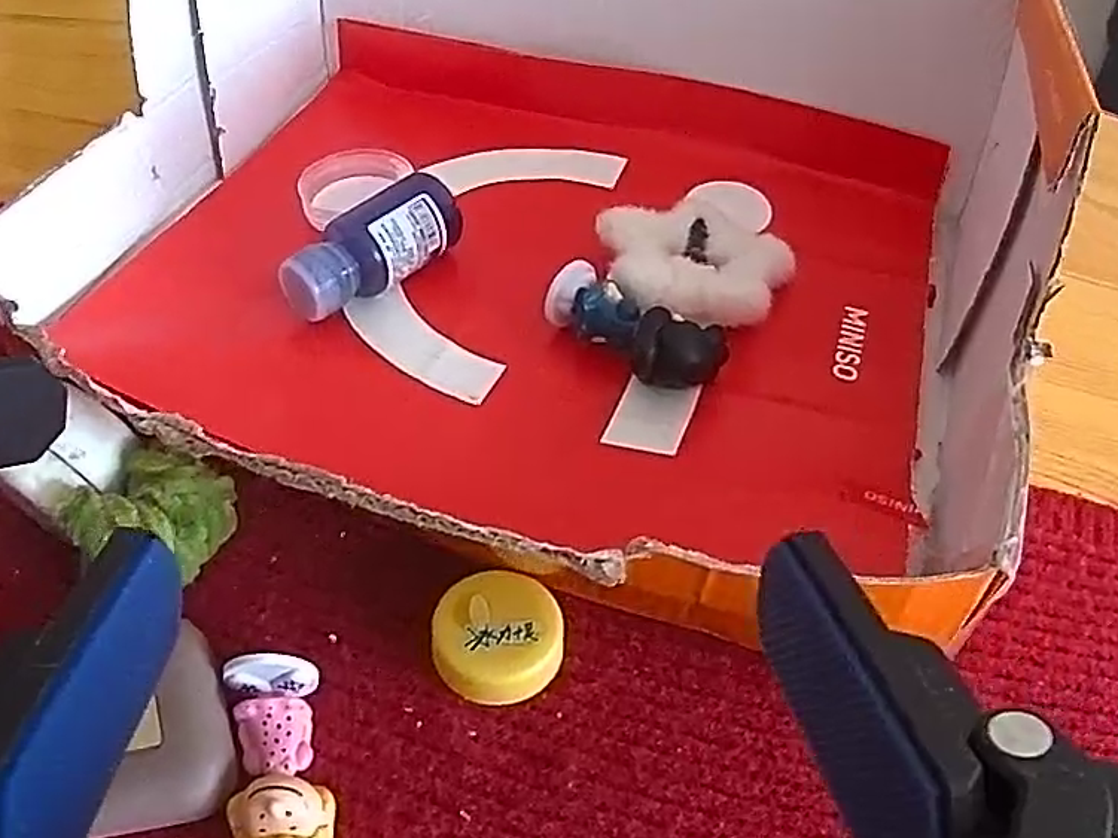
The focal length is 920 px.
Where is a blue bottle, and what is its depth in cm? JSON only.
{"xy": [375, 246], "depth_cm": 27.1}
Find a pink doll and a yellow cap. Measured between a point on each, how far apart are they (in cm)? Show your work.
Pink doll: at (280, 794), depth ≈ 15.8 cm
Yellow cap: at (497, 636), depth ≈ 19.0 cm
Offset in the image plane ≈ 4.9 cm
Depth offset = 19.0 − 15.8 = 3.2 cm
Distance = √(offset in the image plane² + depth offset²) = √(4.9² + 3.2²) = 5.9 cm
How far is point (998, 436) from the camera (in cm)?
18.4
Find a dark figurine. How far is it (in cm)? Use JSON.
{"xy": [643, 335], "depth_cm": 24.4}
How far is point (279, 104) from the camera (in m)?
0.37
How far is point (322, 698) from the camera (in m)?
0.19
